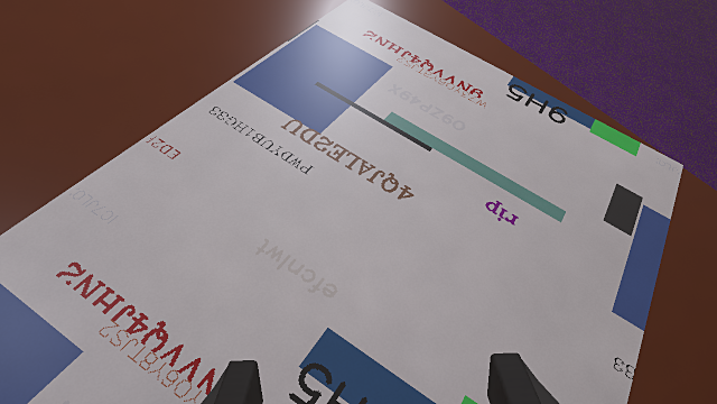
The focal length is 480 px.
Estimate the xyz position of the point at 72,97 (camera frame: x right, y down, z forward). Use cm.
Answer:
(-12.4, -4.5, 20.8)

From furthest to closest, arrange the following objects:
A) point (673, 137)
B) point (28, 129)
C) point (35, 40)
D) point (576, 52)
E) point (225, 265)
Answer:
point (576, 52)
point (673, 137)
point (35, 40)
point (28, 129)
point (225, 265)

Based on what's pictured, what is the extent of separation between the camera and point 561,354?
17.7 cm

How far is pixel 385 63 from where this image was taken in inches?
10.35

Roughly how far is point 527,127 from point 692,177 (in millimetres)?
91

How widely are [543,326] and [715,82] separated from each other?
2371mm

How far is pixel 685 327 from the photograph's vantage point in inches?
7.66

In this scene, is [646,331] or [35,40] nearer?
[646,331]

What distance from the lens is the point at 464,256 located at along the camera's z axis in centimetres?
19.5

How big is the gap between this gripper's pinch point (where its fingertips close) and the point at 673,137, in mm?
1974

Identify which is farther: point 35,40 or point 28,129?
point 35,40

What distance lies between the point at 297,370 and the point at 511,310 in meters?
0.084

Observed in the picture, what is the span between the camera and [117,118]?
206mm

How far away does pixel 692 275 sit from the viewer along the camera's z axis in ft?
0.695

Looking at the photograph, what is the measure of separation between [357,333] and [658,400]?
0.111m

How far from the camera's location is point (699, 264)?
0.711ft

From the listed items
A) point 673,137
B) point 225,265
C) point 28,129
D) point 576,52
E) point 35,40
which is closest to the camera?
point 225,265

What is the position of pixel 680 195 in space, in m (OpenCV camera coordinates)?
(0.161, -0.003, 0.242)

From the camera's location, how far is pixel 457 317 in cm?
17.8

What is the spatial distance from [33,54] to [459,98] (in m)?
0.205

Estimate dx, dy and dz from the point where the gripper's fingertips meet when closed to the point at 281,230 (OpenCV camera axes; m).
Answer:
(-0.034, -0.033, 0.065)

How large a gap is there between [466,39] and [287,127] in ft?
0.449

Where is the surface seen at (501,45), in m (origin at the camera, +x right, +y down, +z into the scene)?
(0.087, -0.096, 0.295)

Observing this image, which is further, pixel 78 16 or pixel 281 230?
pixel 78 16

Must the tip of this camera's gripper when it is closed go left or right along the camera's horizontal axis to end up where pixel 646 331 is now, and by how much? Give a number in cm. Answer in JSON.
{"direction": "right", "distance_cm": 11.0}

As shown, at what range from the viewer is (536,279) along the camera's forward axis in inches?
7.67
